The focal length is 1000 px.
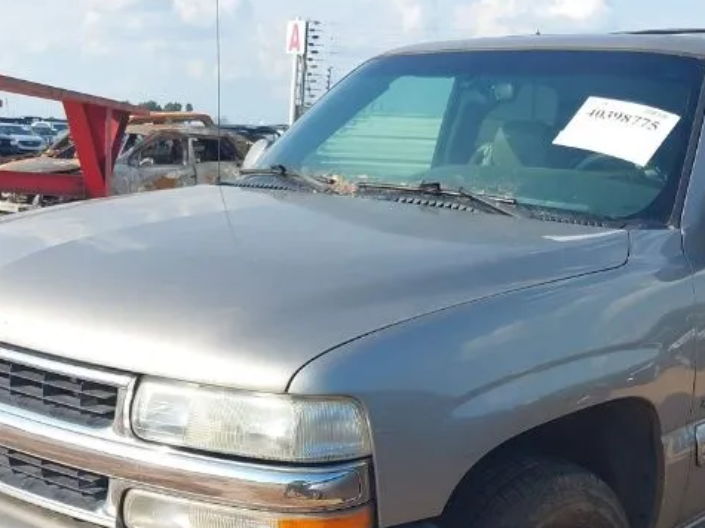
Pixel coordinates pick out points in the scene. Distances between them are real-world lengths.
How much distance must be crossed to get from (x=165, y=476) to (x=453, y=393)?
583mm

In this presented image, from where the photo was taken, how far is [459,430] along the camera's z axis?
6.57 feet

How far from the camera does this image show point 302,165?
11.6ft

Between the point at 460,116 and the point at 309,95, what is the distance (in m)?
1.28

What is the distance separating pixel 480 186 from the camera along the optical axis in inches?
120

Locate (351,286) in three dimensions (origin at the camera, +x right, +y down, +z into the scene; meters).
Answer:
(0.00, 0.05, 2.14)

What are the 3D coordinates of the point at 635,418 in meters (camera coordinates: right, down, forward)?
(0.76, 0.42, 2.62)

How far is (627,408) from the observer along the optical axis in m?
2.58

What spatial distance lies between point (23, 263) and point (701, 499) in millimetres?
2042

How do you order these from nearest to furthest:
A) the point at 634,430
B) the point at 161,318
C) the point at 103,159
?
1. the point at 161,318
2. the point at 634,430
3. the point at 103,159

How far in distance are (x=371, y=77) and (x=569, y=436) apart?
1.89 m

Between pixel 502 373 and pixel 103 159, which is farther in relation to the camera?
pixel 103 159

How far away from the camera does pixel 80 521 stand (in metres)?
2.03

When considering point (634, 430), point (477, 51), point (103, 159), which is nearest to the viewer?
point (634, 430)

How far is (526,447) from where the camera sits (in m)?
2.45

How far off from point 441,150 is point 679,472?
1299 millimetres

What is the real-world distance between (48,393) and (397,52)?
2.45 metres

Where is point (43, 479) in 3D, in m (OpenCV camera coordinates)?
(-0.64, 0.45, 2.12)

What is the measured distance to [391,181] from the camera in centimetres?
320

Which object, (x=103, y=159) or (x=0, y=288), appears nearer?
(x=0, y=288)

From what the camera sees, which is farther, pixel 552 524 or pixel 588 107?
pixel 588 107

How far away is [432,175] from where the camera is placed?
3.20 meters

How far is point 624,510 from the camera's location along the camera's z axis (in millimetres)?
2692
